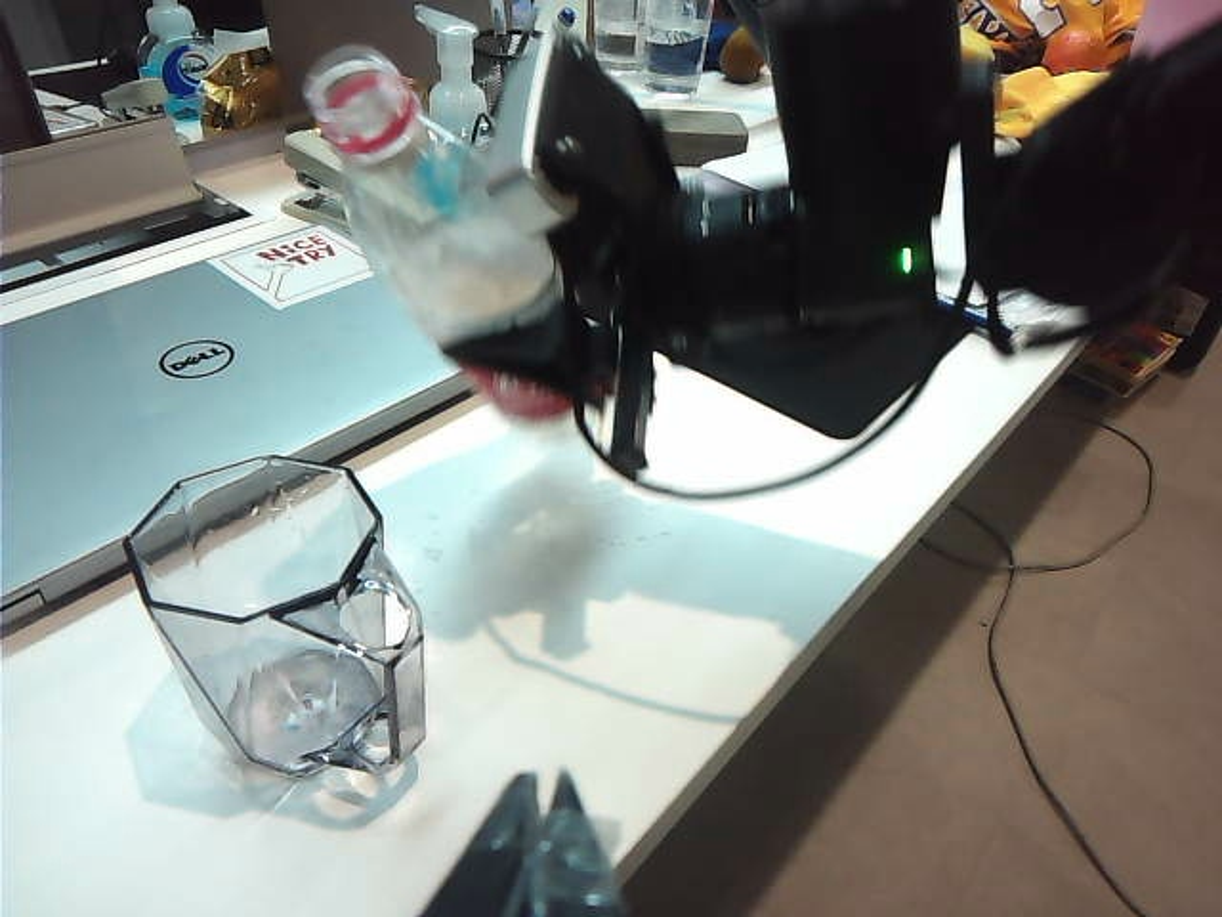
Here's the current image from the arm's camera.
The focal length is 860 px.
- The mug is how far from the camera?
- About 268 millimeters from the camera.
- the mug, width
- Just about 77 millimeters.
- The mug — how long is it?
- 124 millimeters or so.
